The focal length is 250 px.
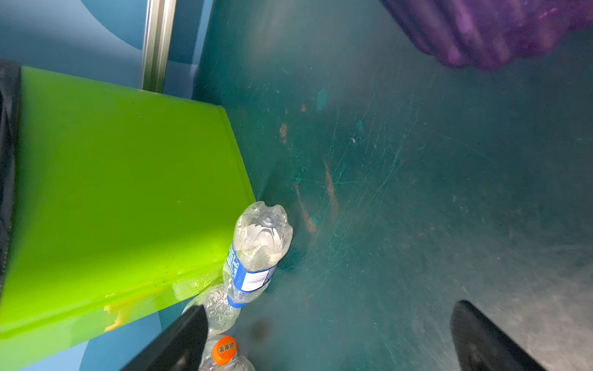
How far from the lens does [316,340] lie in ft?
0.90

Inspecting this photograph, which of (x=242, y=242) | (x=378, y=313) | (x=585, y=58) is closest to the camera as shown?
(x=585, y=58)

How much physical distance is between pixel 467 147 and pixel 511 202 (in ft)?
0.12

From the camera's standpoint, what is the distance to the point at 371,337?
0.711ft

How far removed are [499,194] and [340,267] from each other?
0.15 m

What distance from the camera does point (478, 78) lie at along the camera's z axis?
0.457ft

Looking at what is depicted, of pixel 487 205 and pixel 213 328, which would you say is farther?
pixel 213 328

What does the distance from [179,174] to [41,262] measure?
13.0 centimetres

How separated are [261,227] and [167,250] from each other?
0.10 m

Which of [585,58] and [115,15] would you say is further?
[115,15]

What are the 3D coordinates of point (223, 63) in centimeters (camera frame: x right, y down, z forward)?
(-11.4, -18.4, 40.6)

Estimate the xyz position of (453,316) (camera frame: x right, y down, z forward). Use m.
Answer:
(0.059, 0.045, 0.090)

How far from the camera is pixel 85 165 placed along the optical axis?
0.856 feet

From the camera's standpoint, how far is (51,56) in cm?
39.7

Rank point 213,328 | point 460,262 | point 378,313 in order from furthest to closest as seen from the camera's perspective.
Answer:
point 213,328 → point 378,313 → point 460,262

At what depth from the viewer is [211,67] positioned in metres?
0.44

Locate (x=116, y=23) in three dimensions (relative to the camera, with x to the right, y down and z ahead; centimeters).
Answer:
(-27.2, -23.2, 40.1)

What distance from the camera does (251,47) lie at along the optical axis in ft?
1.11

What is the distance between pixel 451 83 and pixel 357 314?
19.3 centimetres

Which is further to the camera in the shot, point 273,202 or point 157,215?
point 273,202

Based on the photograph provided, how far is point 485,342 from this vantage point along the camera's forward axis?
0.07 metres

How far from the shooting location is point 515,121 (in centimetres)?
12.7

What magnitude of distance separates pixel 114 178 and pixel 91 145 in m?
0.04
